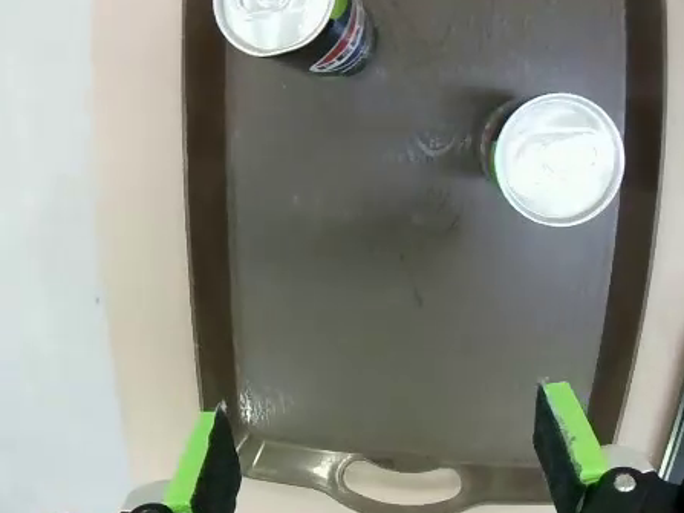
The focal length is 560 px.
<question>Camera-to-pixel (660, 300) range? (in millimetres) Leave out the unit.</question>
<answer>322</answer>
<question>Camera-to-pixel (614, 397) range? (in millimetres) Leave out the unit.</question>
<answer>327</answer>
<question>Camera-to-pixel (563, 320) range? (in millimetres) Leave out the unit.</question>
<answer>337</answer>
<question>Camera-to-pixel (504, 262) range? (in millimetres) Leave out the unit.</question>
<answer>335</answer>
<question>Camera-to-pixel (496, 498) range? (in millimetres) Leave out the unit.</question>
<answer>359</answer>
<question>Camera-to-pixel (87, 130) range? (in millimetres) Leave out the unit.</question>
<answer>378</answer>
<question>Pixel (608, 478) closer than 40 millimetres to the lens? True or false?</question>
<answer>false</answer>
